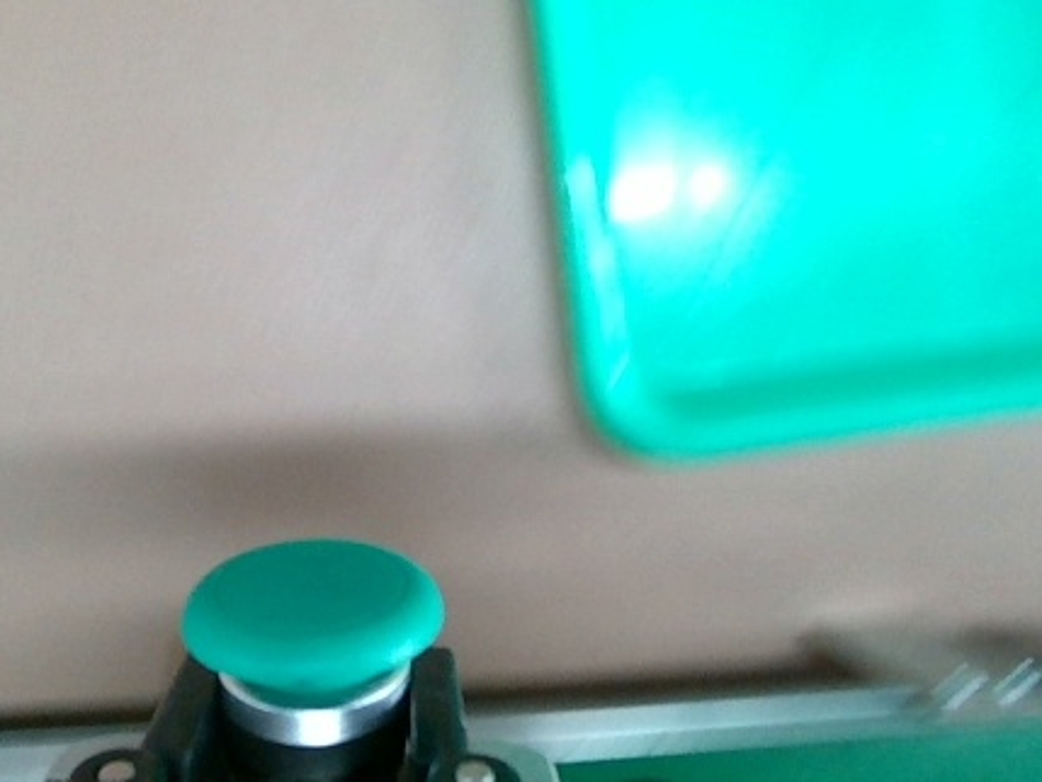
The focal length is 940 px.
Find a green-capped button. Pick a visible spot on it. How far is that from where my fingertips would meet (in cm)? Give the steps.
Where the fingertips would meet: at (325, 705), depth ≈ 16.4 cm
Green-capped button: at (302, 620), depth ≈ 14.7 cm
Ahead = object depth − fingertip depth = 14.7 − 16.4 = -1.7 cm
Right of the fingertips ≈ -0.3 cm
Down from the fingertips ≈ -1.9 cm
Straight-line distance = √(ahead² + right² + down²) = √((-1.7)² + (-0.3)² + (-1.9)²) = 2.6 cm
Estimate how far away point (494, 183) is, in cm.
29.0
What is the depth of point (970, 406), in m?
0.270
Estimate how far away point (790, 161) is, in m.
0.290
